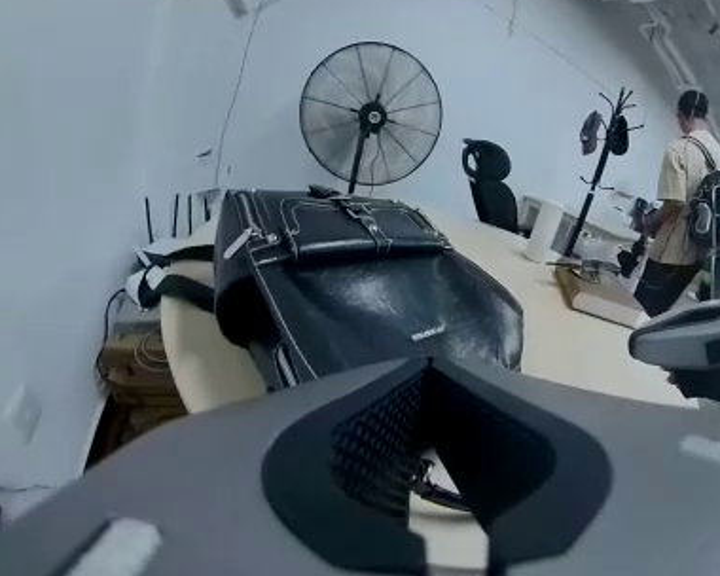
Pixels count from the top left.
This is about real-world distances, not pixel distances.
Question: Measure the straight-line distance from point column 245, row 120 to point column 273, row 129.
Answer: The distance is about 0.5 feet.

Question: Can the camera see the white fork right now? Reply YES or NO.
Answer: NO

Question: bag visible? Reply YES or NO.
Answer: YES

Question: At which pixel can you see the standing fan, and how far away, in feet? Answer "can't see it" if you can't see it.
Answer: column 370, row 116, 4.3 feet

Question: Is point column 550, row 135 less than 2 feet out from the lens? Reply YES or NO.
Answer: NO

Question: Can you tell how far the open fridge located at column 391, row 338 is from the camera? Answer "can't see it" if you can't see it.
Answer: can't see it

